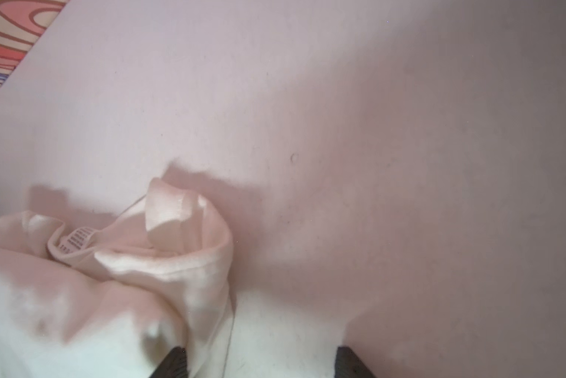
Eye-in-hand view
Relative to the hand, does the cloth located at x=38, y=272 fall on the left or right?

Left

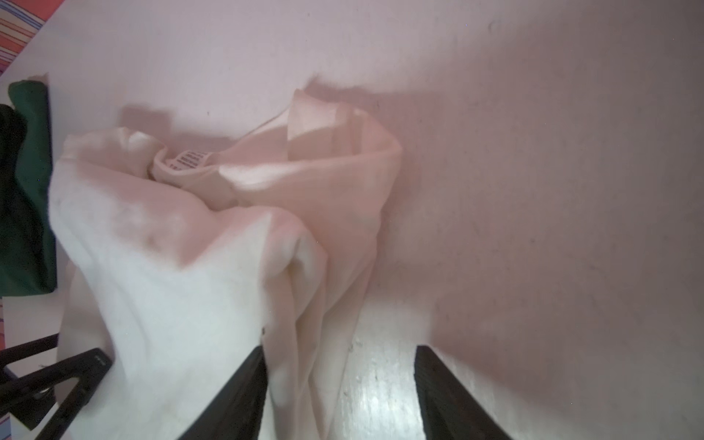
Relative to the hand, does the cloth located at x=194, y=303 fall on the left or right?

Left

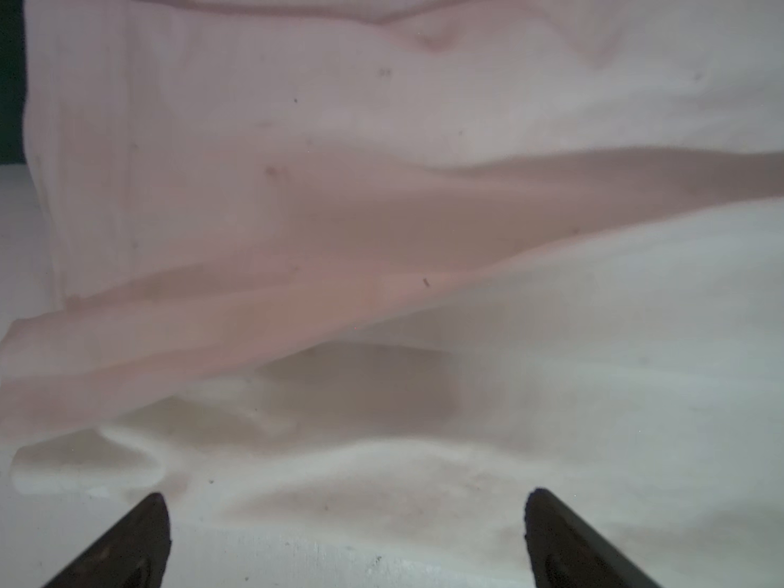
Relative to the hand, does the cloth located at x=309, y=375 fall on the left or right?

Left

